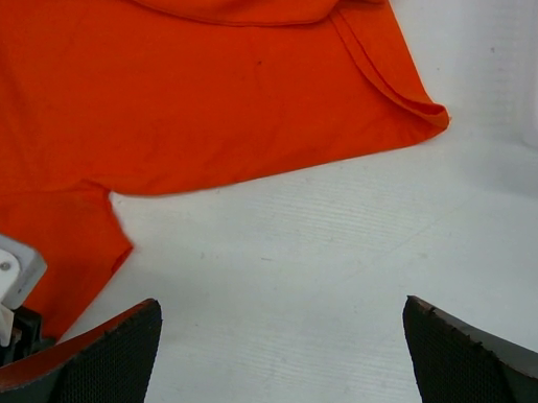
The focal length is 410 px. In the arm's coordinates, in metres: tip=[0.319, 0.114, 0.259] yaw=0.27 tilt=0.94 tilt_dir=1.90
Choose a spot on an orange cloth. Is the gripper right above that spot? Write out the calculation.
Orange cloth: pixel (82, 96)
Spot straight below the gripper: (306, 282)
Error right in the picture ~ -0.227 m
Error up in the picture ~ 0.191 m
Picture right, in the arm's axes = (cos(yaw), sin(yaw)) = (cos(0.27), sin(0.27)) = (0.964, 0.267)
Picture up, in the arm's axes = (-sin(yaw), cos(yaw)) = (-0.267, 0.964)
Move = error right * picture right + error up * picture up = -0.227 * (0.964, 0.267) + 0.191 * (-0.267, 0.964) = (-0.270, 0.124) m
Target = tip + move = (0.319, 0.114) + (-0.270, 0.124) = (0.049, 0.238) m
Distance to move = sqrt((-0.270)**2 + 0.124**2) = 0.297 m
Lined up (within 0.02 m)? 0.297 >= 0.02, so no
